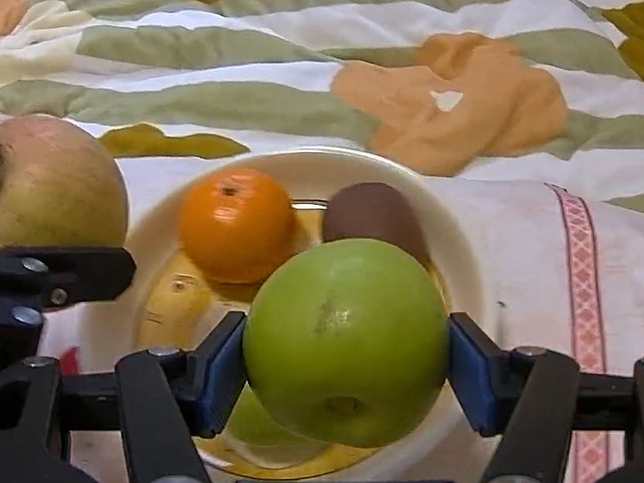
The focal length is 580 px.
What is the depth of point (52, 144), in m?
0.174
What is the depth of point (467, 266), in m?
0.270
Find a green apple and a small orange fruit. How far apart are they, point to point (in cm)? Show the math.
Green apple: pixel (344, 331), depth ≈ 11.4 cm
Small orange fruit: pixel (238, 216), depth ≈ 27.8 cm
Difference across the image ≈ 5.4 cm
Depth difference = 27.8 − 11.4 = 16.4 cm
Distance = √(difference across the image² + depth difference²) = √(5.4² + 16.4²) = 17.3 cm
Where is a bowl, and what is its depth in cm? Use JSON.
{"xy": [169, 304], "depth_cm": 29.8}
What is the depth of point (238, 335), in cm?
12.6
